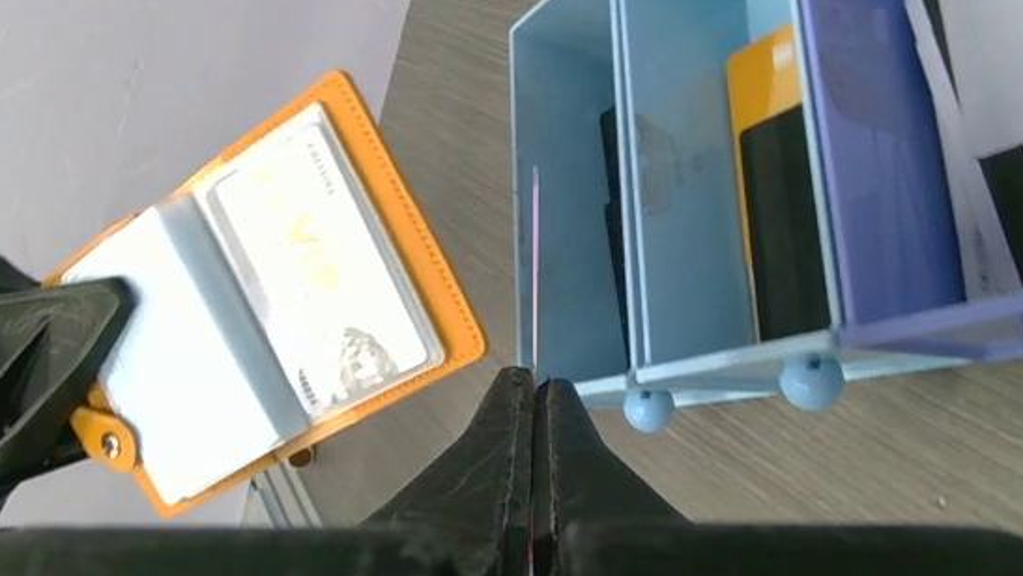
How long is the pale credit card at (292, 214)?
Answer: About 92 mm.
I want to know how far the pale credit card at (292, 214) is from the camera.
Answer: About 267 mm.
